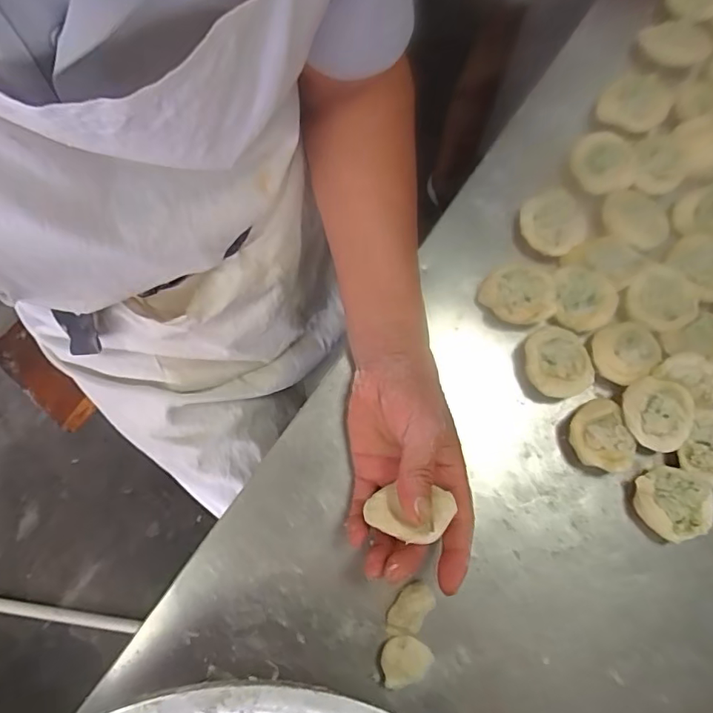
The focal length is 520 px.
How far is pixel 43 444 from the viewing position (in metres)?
1.20

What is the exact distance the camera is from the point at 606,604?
0.38 m

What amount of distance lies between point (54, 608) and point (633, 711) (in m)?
1.18

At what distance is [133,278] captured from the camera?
343 mm

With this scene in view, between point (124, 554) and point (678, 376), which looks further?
point (124, 554)

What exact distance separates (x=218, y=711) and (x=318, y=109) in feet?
1.33

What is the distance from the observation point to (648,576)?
1.267ft

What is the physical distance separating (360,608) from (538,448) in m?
0.18

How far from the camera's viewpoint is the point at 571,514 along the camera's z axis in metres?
0.41

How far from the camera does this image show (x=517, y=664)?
37.5 cm

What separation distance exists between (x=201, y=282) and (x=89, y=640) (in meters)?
1.07

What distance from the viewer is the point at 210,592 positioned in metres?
0.38

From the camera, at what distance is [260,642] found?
0.37 metres

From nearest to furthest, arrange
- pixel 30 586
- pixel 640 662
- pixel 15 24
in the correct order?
pixel 15 24, pixel 640 662, pixel 30 586

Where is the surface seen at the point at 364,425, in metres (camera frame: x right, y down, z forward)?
(0.006, 0.052, 0.390)

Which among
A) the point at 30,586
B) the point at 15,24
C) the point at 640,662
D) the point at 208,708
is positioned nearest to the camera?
the point at 15,24

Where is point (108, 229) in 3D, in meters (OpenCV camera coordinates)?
(-0.138, -0.071, 0.288)

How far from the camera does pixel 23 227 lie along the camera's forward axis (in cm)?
25.0

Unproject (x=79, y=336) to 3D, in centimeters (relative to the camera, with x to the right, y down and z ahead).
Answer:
(-22.3, -1.6, 41.8)

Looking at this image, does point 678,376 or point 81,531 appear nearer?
point 678,376

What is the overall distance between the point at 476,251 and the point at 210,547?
0.32m

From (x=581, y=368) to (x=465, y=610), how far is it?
0.672 feet

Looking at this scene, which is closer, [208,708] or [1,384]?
[208,708]
